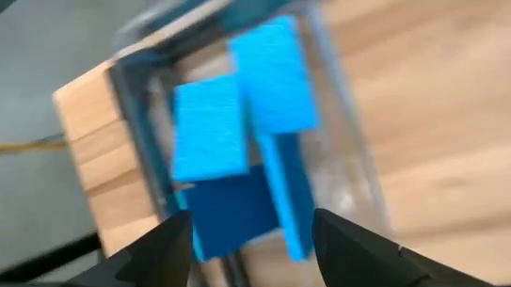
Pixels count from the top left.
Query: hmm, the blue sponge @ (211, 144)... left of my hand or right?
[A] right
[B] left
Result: B
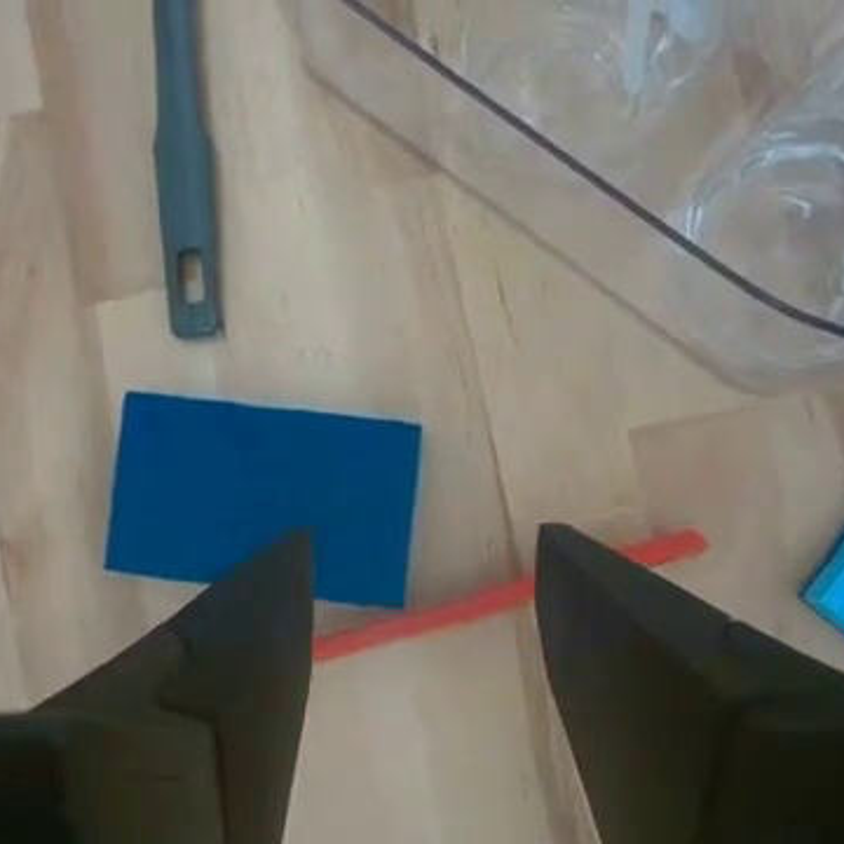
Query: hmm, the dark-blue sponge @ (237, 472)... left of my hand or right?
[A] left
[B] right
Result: A
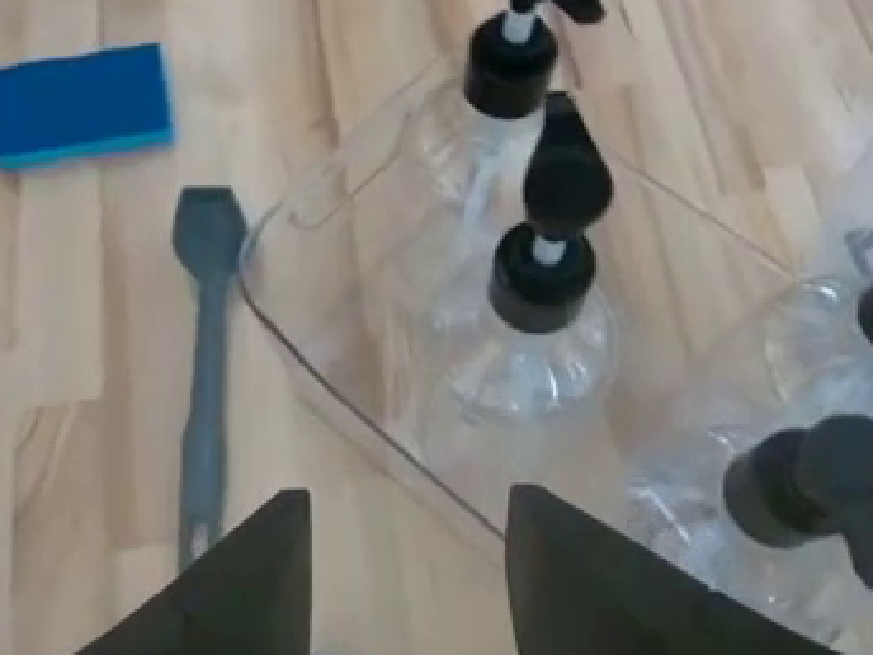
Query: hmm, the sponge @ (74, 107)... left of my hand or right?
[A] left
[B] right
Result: A
